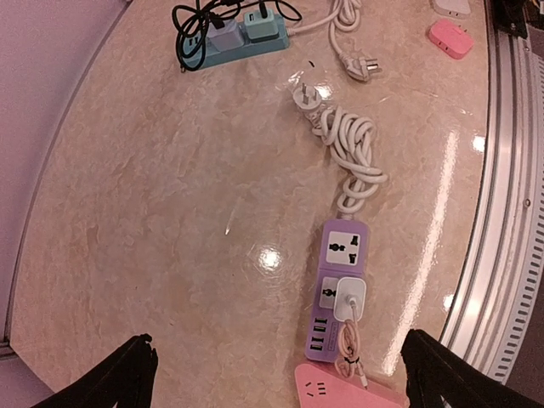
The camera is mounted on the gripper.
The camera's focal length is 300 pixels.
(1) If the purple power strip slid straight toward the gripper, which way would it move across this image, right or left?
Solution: left
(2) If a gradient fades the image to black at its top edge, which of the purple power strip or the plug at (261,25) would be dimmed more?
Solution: the plug
